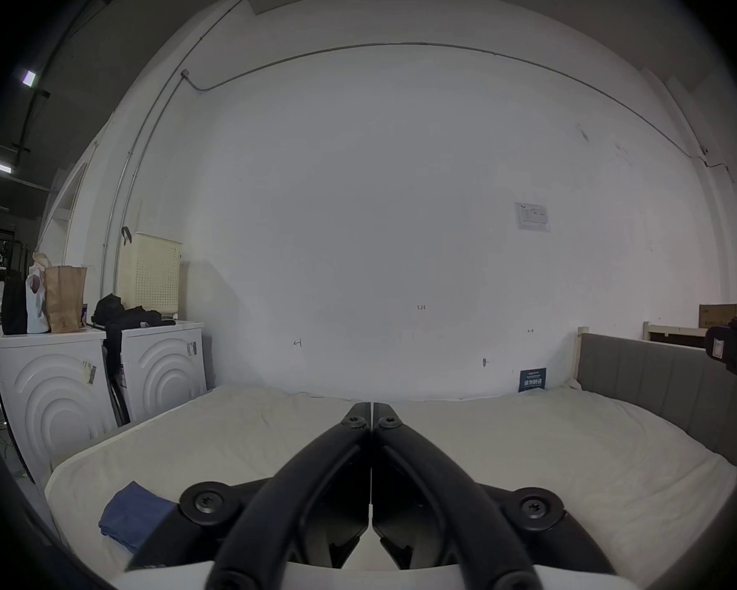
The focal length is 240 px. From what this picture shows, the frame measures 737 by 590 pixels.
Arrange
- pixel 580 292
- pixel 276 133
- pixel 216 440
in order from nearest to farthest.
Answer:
pixel 216 440 → pixel 580 292 → pixel 276 133

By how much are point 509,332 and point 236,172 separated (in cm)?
194.0

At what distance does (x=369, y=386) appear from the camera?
1161 mm

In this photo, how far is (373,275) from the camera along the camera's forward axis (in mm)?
1191

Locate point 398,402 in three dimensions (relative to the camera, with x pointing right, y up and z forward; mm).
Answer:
(140, -509, 1050)

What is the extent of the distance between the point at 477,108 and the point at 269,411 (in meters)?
2.082

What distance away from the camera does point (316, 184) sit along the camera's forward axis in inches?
49.30

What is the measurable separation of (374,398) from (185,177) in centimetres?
214.2

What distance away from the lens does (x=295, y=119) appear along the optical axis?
1.300 m

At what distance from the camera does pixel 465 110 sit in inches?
45.94

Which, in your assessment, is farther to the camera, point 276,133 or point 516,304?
point 276,133

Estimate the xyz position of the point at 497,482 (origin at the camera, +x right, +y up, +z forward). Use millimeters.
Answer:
(329, -482, 429)

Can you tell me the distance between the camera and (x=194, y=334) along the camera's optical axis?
110.2cm

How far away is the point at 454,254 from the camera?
1.148m

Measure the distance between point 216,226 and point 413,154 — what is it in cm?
130.7

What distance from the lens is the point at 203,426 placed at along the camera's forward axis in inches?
25.38

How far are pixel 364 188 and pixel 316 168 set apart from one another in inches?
13.10

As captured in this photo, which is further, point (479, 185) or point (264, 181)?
point (264, 181)

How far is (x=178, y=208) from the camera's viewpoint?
1399 millimetres

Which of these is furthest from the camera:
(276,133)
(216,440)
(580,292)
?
(276,133)

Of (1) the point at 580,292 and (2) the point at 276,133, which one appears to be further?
(2) the point at 276,133

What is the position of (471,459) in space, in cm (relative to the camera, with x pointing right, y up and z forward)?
(30.3, -48.6, 55.4)

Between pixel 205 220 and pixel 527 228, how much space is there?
2.027 meters
